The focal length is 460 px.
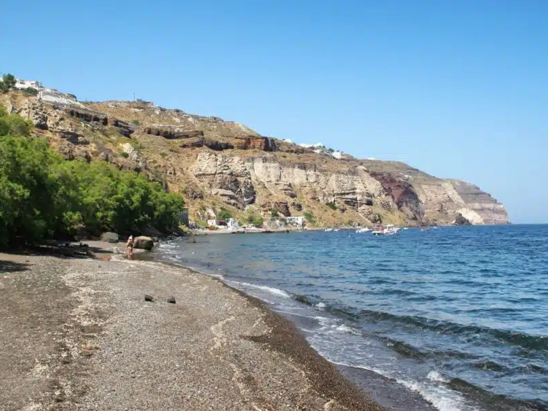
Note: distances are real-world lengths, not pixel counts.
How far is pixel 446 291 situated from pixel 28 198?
29095 mm

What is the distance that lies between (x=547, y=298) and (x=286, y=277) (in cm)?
1820

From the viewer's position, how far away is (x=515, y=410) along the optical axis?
11.2 meters

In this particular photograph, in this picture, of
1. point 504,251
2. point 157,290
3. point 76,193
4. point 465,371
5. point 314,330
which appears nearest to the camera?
point 465,371

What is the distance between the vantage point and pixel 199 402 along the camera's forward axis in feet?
30.7

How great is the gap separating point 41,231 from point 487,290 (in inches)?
1280

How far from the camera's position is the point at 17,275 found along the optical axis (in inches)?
889

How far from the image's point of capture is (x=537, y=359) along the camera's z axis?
15472 mm

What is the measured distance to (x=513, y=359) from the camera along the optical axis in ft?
50.3

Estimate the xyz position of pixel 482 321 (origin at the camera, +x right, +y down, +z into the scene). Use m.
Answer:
(9.59, 5.32, 21.22)

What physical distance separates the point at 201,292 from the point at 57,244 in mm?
24380

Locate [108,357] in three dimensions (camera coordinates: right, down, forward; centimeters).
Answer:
(-409, 377, 1154)

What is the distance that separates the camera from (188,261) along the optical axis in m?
46.3

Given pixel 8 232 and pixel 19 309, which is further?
pixel 8 232

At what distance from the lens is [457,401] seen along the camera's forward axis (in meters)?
11.6

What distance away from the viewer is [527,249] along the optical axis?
7525 cm

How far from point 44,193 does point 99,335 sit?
81.7 feet

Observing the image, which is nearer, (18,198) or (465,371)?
(465,371)

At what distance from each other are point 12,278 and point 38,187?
14.8m

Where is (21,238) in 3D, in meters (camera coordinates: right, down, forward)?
(-19.77, 2.55, 36.44)

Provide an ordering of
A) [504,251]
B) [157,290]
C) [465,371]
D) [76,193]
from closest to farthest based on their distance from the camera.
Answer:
[465,371] → [157,290] → [76,193] → [504,251]

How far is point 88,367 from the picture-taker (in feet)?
34.9

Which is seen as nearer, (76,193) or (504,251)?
(76,193)
